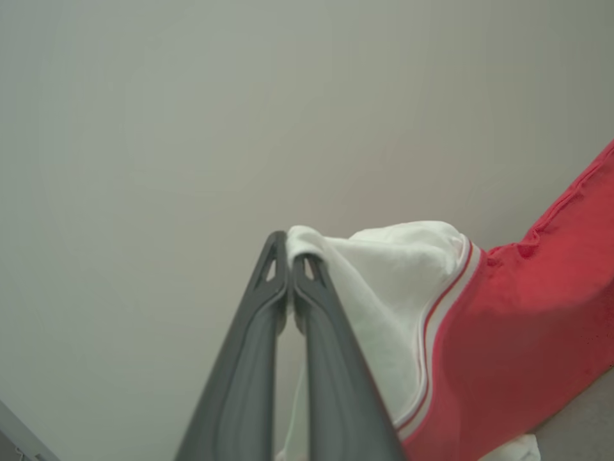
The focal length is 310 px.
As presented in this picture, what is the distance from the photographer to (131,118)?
1.191ft

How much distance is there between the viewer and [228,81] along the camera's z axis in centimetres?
38.5

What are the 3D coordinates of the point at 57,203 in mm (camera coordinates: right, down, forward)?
(-317, -33, 362)

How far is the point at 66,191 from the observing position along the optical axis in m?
0.361

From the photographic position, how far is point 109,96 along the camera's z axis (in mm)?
354

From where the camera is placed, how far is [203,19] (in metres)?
0.364

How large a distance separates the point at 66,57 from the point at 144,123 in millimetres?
121

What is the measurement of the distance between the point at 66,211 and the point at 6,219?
0.267 feet

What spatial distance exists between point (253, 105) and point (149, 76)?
13.3 centimetres

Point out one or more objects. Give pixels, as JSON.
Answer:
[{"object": "garment", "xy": [559, 300]}]

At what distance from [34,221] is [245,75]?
331 millimetres

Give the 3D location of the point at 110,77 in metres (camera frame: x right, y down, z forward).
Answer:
(-0.240, -0.189, 0.351)

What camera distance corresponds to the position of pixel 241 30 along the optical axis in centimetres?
37.6

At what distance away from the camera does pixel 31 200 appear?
14.05 inches

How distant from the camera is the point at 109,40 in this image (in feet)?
1.125
